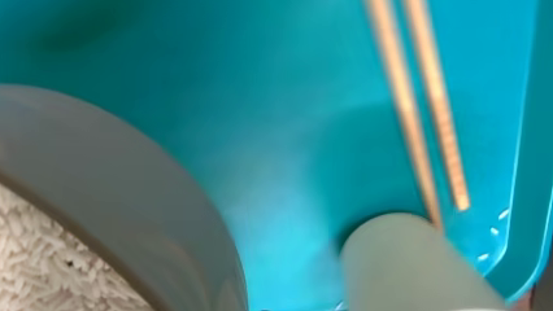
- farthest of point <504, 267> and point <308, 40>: Point <504, 267>.
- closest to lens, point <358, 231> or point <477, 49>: Point <477, 49>.
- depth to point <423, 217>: 0.237 meters.
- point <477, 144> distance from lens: 0.218 meters.
